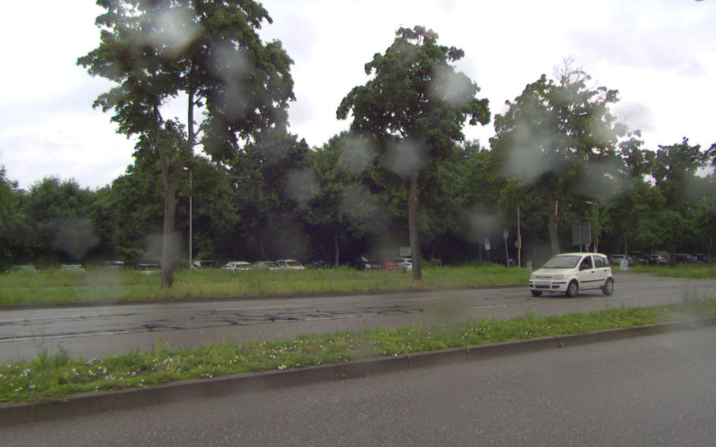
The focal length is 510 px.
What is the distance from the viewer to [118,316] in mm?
10955

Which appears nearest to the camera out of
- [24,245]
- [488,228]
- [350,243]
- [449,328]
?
[449,328]

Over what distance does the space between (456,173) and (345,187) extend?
66.0 ft

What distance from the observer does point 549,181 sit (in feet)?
97.1

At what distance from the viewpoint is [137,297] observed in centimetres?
1561

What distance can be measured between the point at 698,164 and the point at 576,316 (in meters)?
63.3

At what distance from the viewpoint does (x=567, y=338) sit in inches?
325

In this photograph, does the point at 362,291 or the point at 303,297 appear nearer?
the point at 303,297

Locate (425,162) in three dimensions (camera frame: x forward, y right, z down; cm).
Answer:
(2440, 310, -278)

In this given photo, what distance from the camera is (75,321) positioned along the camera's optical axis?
976 cm

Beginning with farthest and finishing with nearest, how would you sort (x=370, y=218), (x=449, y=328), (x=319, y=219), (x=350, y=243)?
(x=350, y=243) > (x=370, y=218) > (x=319, y=219) > (x=449, y=328)

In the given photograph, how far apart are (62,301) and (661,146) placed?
6337 centimetres

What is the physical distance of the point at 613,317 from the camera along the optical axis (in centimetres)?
962

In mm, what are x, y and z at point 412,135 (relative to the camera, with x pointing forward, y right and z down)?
(24745, 2558, -4035)

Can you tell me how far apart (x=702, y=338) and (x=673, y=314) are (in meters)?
1.60

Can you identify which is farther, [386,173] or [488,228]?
[488,228]

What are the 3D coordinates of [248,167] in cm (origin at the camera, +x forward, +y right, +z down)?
(4802, -1056, -513)

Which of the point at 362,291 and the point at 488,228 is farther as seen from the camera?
the point at 488,228

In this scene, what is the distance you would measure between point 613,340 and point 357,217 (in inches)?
1470

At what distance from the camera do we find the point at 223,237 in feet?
150

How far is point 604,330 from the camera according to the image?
880 cm

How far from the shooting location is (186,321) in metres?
10.1

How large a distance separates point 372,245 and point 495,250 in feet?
64.8
